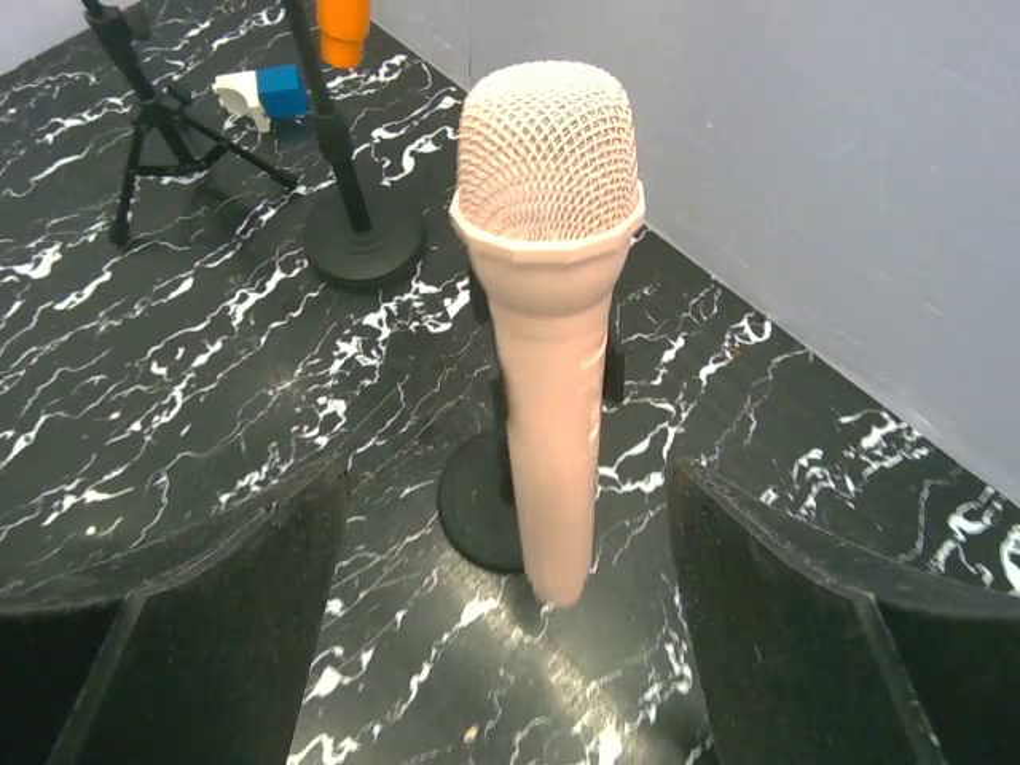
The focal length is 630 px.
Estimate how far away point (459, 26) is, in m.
0.58
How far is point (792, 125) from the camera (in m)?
0.41
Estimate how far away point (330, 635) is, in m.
0.43
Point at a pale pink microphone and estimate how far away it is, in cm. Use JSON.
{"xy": [547, 211], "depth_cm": 14.2}
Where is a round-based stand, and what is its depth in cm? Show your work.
Location: (475, 513)
Edge pixels: (461, 446), (490, 570)
Span in pixels = sqrt((490 - 461)^2 + (570 - 446)^2) = 127 px
Physical span: about 9.5 cm
Depth = focal length * physical span / span in pixels = 630 * 9.5 / 127 = 47.1 cm
